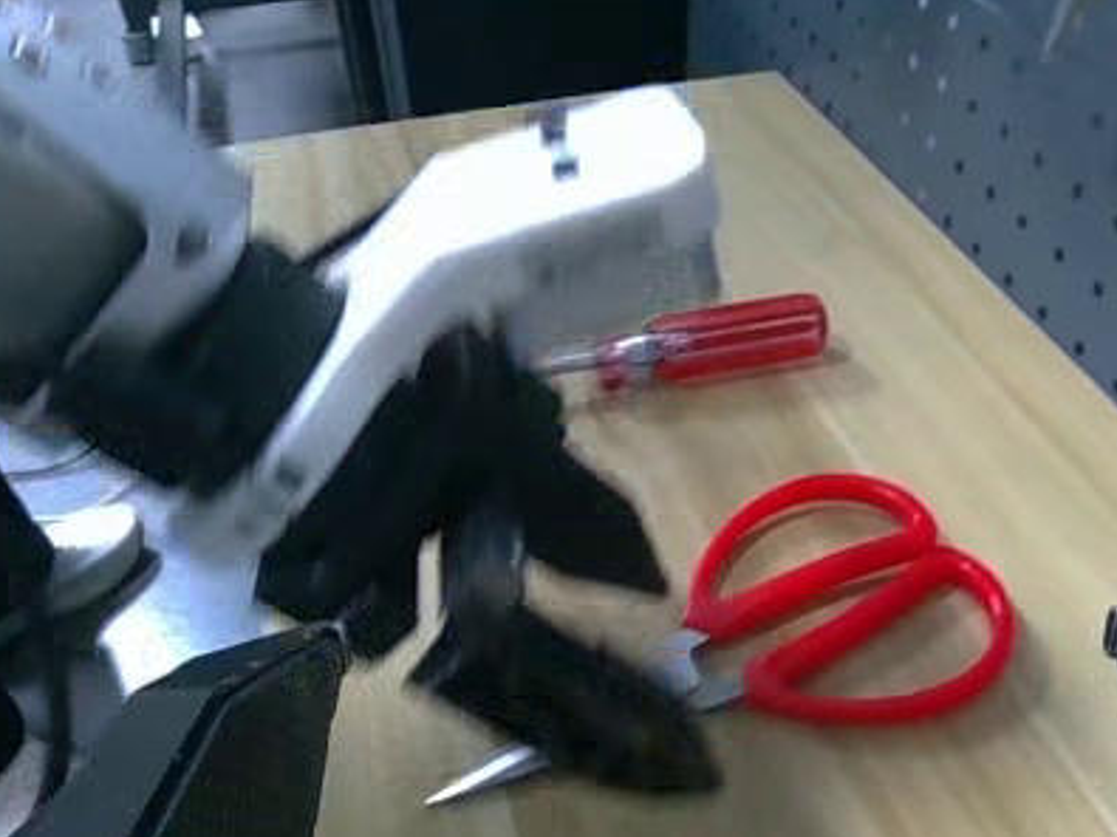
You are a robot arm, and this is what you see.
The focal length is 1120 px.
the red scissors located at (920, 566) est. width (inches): 3.5
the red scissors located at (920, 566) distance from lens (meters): 0.319
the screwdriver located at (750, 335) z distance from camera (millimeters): 398
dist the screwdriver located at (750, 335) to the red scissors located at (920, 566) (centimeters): 12.1
